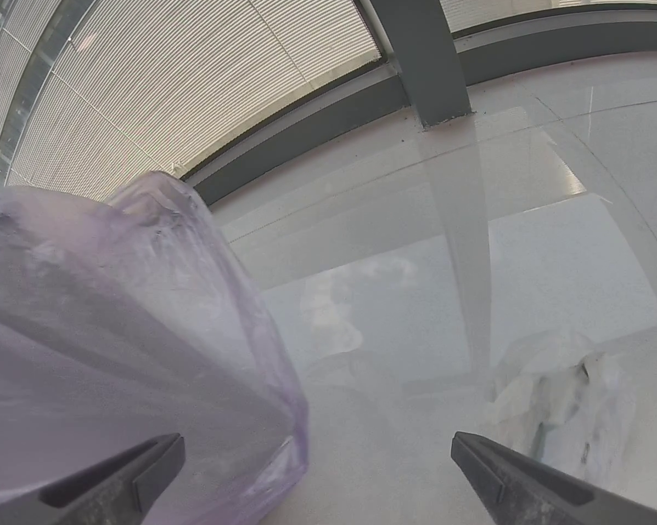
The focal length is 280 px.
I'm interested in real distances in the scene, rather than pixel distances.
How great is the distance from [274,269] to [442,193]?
19.8 cm

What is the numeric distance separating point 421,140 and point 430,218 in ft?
0.434

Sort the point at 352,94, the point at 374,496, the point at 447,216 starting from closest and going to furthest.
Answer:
the point at 374,496
the point at 447,216
the point at 352,94

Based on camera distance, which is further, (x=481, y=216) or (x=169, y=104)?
(x=169, y=104)

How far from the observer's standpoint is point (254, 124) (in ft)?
1.623

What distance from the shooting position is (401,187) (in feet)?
0.986

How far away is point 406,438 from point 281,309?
173mm

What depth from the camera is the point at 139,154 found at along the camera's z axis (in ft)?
1.745

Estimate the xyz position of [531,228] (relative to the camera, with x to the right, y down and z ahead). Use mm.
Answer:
(166, -32, 205)

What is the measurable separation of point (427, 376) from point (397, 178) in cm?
21.5

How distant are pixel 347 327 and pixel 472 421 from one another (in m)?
0.123

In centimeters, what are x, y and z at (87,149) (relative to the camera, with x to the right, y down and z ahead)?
(-54.0, -27.7, 50.3)

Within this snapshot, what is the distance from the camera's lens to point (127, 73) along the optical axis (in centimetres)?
39.9

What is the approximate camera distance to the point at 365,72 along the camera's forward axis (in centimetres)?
40.5

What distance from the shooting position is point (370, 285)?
9.86 inches

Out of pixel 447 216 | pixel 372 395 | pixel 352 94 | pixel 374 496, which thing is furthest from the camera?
pixel 352 94

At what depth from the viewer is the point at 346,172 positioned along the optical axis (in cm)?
36.3

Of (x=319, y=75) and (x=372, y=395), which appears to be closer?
(x=372, y=395)

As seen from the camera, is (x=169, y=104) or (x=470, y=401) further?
(x=169, y=104)

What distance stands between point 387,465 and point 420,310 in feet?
0.384

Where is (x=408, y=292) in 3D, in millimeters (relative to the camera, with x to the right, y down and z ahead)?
(66, 24, 228)

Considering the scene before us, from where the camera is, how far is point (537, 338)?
0.161m

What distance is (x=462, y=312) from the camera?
0.646 ft
